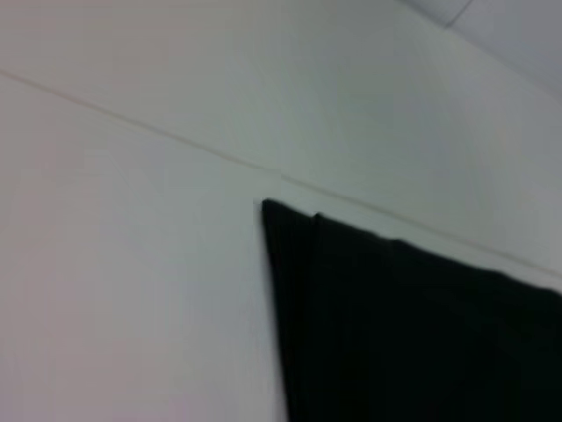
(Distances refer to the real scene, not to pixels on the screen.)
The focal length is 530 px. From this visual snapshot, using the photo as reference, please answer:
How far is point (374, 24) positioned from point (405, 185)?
1.139 feet

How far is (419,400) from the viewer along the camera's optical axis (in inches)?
10.90

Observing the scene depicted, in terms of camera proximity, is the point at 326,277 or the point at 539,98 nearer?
the point at 326,277

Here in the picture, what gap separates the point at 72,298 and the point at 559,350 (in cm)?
34.0

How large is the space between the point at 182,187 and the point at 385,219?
0.160 m

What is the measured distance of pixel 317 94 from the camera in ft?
1.528

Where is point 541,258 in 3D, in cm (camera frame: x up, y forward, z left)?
(-4.0, 48.8, -24.1)

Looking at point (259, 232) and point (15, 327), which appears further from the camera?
point (259, 232)

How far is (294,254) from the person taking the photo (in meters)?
0.308

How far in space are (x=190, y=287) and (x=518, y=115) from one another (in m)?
0.674

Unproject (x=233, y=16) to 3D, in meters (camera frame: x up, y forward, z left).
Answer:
(0.177, 0.484, 0.038)

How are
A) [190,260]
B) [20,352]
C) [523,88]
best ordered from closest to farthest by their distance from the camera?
[20,352]
[190,260]
[523,88]

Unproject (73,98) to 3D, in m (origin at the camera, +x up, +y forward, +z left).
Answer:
(0.064, 0.302, 0.113)

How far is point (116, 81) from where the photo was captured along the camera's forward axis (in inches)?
13.11

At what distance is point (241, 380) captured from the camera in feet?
0.784

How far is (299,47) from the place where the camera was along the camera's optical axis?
1.707 feet

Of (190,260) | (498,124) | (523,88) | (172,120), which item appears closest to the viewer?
(190,260)

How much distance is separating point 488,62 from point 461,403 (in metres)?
0.746

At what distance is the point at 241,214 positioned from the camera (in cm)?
31.1

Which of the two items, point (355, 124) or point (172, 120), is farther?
point (355, 124)

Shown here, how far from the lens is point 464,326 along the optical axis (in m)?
0.343

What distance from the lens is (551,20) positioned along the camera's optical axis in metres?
0.922

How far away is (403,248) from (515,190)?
0.854 ft
